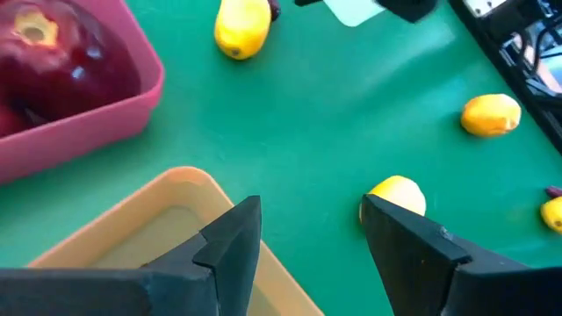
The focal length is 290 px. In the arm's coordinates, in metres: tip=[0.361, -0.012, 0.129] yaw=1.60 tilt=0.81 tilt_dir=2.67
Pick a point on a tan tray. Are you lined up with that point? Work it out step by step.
Tan tray: pixel (180, 202)
Where the gripper would land if lowered straight down: (221, 236)
Gap right in the image ~ -0.034 m
Gap up in the image ~ 0.024 m
Image right, in the arm's axes = (cos(yaw), sin(yaw)) = (cos(1.60), sin(1.60)) = (-0.029, 1.000)
Image up, in the arm's axes = (-sin(yaw), cos(yaw)) = (-1.000, -0.029)
Move = gap right * image right + gap up * image up = -0.034 * (-0.029, 1.000) + 0.024 * (-1.000, -0.029) = (-0.023, -0.035) m
New position = tip + move = (0.361, -0.012) + (-0.023, -0.035) = (0.338, -0.047) m
Length of the move = sqrt((-0.023)**2 + (-0.035)**2) = 0.042 m
Lined up (within 0.02 m)? 0.042 >= 0.02, so no
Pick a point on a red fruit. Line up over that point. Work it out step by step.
Red fruit: pixel (68, 73)
Where the gripper would land if lowered straight down: (221, 236)
Gap right in the image ~ -0.103 m
Gap up in the image ~ 0.074 m
Image right, in the arm's axes = (cos(yaw), sin(yaw)) = (cos(1.60), sin(1.60)) = (-0.029, 1.000)
Image up, in the arm's axes = (-sin(yaw), cos(yaw)) = (-1.000, -0.029)
Move = gap right * image right + gap up * image up = -0.103 * (-0.029, 1.000) + 0.074 * (-1.000, -0.029) = (-0.071, -0.105) m
New position = tip + move = (0.361, -0.012) + (-0.071, -0.105) = (0.290, -0.117) m
Length of the move = sqrt((-0.071)**2 + (-0.105)**2) = 0.127 m
Lined up before the move (within 0.02 m)? 0.127 >= 0.02, so no
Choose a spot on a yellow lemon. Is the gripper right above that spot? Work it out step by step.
Yellow lemon: pixel (490, 118)
Where the gripper would land if lowered straight down: (221, 236)
Gap right in the image ~ 0.314 m
Gap up in the image ~ 0.149 m
Image right, in the arm's axes = (cos(yaw), sin(yaw)) = (cos(1.60), sin(1.60)) = (-0.029, 1.000)
Image up, in the arm's axes = (-sin(yaw), cos(yaw)) = (-1.000, -0.029)
Move = gap right * image right + gap up * image up = 0.314 * (-0.029, 1.000) + 0.149 * (-1.000, -0.029) = (-0.158, 0.310) m
New position = tip + move = (0.361, -0.012) + (-0.158, 0.310) = (0.203, 0.298) m
Length of the move = sqrt((-0.158)**2 + 0.310**2) = 0.348 m
Lined up (within 0.02 m)? 0.348 >= 0.02, so no
